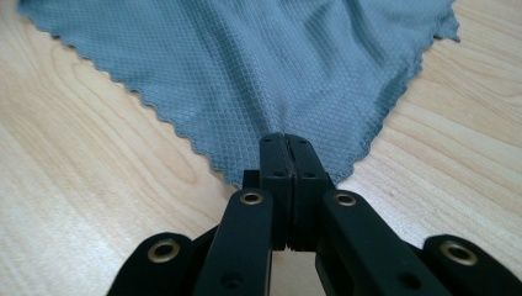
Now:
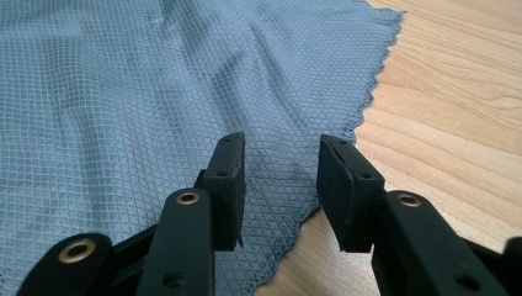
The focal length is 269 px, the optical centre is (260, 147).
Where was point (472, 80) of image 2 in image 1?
[492, 77]
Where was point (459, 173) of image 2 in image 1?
[465, 160]
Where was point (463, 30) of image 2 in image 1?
[493, 26]
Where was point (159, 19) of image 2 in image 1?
out of view
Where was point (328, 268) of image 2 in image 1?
hidden
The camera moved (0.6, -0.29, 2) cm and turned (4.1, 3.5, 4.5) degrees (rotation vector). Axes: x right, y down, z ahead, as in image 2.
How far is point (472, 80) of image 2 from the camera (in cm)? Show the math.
In image 1: (492, 77)
Lens distortion: small
With the camera's turn undone = (492, 77) rotated by (-4.1, -3.5, -4.5) degrees = (456, 84)
Parallax in x = 456 - 472 = -16 px
Pixels from centre = 456 - 260 = 196 px
Depth = (focal length * move right - pixels from centre * move ahead) / parallax = (269 * 0.6 - 196 * 2) / (-16) = (161.4 - 392) / (-16) = -230.6 / (-16) = 14.4 cm
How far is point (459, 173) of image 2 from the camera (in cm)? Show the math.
In image 1: (465, 160)
Lens distortion: small
With the camera's turn undone = (465, 160) rotated by (-4.1, -3.5, -4.5) degrees = (442, 163)
Parallax in x = 442 - 459 = -17 px
Pixels from centre = 442 - 260 = 182 px
Depth = (focal length * move right - pixels from centre * move ahead) / parallax = (269 * 0.6 - 182 * 2) / (-17) = (161.4 - 364) / (-17) = -202.6 / (-17) = 11.9 cm
